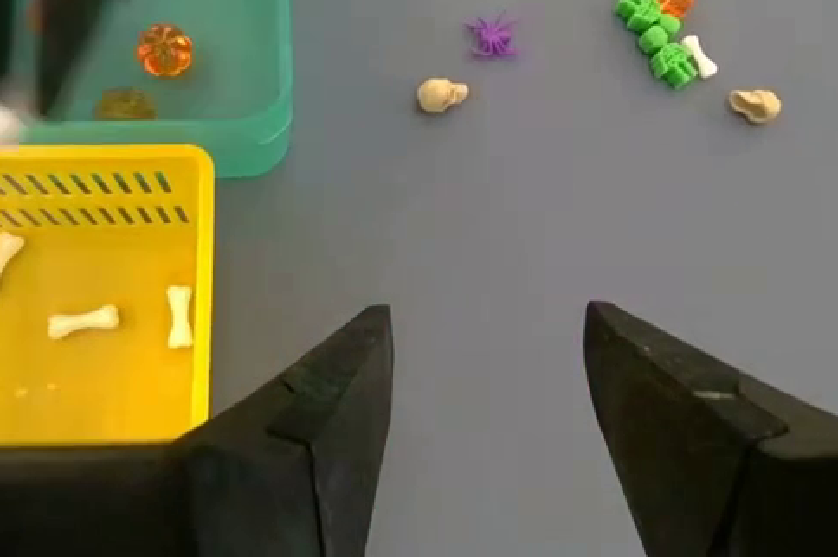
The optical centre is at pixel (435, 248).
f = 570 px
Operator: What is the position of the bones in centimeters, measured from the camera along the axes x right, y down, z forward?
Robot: (-13.5, 3.1, 21.8)
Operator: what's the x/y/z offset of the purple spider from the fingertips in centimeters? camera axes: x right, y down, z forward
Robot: (1.9, -12.4, 17.6)
